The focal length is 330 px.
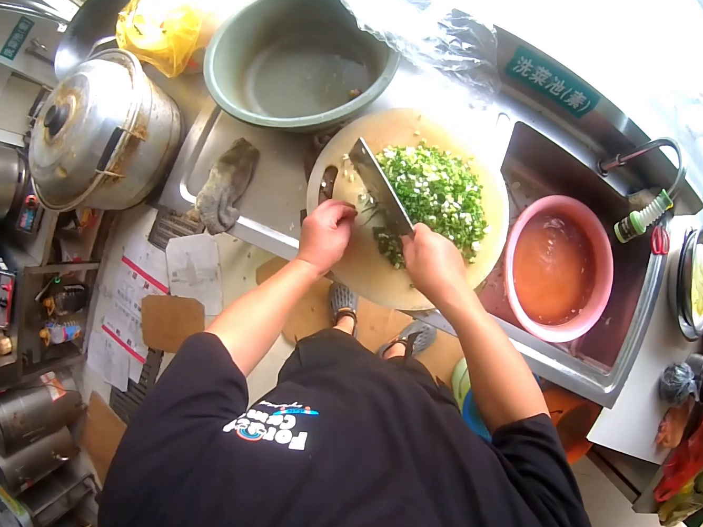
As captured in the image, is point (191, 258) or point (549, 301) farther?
point (191, 258)

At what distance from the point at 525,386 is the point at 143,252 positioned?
64.12 inches

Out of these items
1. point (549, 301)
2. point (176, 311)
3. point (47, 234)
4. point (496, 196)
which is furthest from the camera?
point (176, 311)

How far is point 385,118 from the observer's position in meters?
0.559

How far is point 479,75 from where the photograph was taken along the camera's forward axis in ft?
1.742

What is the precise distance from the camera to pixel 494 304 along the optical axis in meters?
0.777

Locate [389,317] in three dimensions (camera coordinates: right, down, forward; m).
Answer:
(0.152, 0.212, 1.286)

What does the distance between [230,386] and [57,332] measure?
1.657 metres

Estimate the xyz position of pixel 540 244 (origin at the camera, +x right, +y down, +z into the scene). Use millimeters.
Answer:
(488, -58, 738)

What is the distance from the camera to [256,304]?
1.331 feet

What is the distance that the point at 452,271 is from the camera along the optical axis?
41.2 centimetres

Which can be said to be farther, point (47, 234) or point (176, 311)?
point (176, 311)

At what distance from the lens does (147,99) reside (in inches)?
18.26

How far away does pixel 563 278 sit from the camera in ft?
2.373

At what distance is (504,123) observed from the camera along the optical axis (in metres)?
0.579

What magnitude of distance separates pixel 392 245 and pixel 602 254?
0.578m

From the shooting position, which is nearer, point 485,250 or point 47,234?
point 485,250

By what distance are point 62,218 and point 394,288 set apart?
5.106ft

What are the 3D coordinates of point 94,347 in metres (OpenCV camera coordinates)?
(-1.472, 0.456, 1.393)

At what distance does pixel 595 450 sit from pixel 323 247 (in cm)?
145.9

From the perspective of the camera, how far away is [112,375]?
4.547ft

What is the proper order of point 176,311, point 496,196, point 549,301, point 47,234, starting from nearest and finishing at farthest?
point 496,196, point 549,301, point 47,234, point 176,311

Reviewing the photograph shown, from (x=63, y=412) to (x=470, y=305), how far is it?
2226 millimetres
